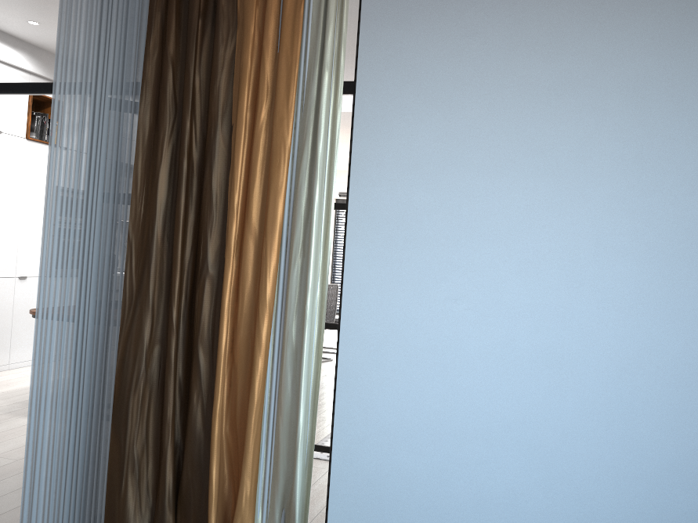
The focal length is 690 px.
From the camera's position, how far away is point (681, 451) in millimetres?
2395

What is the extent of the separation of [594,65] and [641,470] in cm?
144

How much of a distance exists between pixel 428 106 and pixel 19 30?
216 cm

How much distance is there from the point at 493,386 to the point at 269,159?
123 cm

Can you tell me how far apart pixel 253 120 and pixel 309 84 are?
0.27 metres

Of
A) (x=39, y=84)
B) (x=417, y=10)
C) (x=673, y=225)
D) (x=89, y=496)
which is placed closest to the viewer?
(x=673, y=225)

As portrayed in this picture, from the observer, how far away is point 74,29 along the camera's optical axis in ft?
10.0

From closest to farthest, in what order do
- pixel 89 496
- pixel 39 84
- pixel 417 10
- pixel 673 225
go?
pixel 673 225 → pixel 417 10 → pixel 89 496 → pixel 39 84

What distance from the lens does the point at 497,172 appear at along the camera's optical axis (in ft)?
8.44

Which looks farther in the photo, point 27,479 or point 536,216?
point 27,479

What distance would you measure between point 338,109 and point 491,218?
724mm

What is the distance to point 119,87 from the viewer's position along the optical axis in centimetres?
296

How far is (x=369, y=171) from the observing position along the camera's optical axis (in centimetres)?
271

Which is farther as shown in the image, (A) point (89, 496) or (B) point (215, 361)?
(A) point (89, 496)

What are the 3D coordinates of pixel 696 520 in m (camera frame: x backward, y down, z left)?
(-2.38, 0.88, -1.19)

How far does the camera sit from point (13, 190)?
706 centimetres

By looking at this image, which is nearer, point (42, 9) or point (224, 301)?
point (224, 301)

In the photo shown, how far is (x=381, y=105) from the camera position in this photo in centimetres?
270

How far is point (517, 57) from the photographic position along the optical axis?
8.38 ft

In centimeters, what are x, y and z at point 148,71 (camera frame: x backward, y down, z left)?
(-280, -77, 81)

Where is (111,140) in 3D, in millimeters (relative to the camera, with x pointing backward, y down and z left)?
(-2981, -520, 1020)

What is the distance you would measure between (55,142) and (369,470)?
1.95 meters

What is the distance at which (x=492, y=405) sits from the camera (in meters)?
2.57
